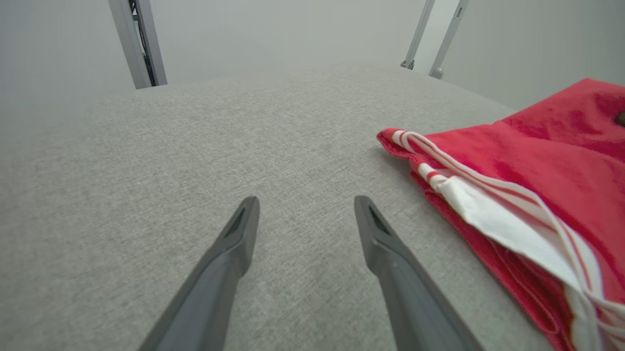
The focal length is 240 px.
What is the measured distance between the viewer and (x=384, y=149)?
0.197 m

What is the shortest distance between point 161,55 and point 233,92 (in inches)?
14.88

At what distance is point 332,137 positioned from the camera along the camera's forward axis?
0.198 meters

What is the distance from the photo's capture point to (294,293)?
4.03 inches

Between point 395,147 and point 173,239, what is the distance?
15.1 centimetres

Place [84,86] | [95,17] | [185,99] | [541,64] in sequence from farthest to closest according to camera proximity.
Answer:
[541,64] → [84,86] → [95,17] → [185,99]

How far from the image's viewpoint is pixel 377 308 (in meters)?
0.104

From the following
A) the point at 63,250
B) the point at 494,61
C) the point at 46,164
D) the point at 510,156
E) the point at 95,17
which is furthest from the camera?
the point at 494,61

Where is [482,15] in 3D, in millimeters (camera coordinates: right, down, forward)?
(577, -587, 770)

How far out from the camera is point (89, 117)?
0.574 ft

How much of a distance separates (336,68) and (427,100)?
15.0 cm

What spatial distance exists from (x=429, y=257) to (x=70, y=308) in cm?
16.0

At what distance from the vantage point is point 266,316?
9.4 centimetres

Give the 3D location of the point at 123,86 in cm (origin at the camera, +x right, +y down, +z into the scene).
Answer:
(-37.4, -20.1, 45.8)

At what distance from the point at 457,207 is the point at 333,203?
7.3 centimetres

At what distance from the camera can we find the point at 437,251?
13.3cm

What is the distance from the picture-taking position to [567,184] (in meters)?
0.147

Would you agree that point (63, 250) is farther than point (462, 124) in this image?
No

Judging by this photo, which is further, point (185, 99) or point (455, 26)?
point (455, 26)

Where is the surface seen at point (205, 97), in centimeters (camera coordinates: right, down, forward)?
(-10.1, -8.5, 22.3)

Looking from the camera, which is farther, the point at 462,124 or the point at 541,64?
the point at 541,64

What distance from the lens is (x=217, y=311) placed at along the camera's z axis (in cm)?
6.4

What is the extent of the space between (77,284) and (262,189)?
0.090m
